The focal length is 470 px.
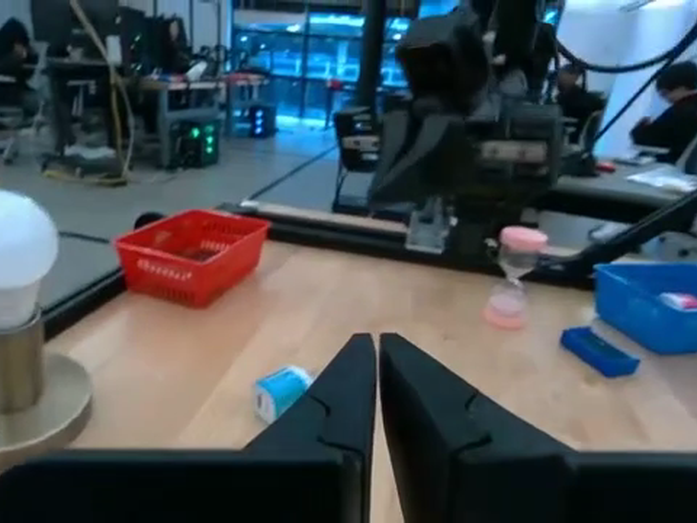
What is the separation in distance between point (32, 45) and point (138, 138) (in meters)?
1.003

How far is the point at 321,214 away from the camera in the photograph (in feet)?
2.501

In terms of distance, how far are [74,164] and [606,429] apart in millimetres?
4135

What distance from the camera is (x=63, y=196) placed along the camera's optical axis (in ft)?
10.965

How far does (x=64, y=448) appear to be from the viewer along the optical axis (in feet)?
0.933

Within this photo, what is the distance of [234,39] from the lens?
4.444 meters

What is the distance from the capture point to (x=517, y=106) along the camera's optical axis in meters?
0.322

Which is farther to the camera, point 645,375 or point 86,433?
point 645,375

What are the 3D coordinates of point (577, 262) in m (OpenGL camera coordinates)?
(0.292, -0.001, -0.612)

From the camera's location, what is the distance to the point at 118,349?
1.271 feet

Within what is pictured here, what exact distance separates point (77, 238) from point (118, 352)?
2.704m

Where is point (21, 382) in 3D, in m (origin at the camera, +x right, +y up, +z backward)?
(-0.199, -0.073, -0.273)

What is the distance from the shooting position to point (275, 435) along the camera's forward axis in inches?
2.38

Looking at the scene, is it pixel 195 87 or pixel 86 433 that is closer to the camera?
pixel 86 433

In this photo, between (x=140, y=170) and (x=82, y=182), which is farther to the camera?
(x=140, y=170)

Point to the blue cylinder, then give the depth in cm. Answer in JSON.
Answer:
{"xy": [283, 391], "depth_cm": 31.8}

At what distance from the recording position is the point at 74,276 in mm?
2240

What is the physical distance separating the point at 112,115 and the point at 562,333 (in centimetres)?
416.8
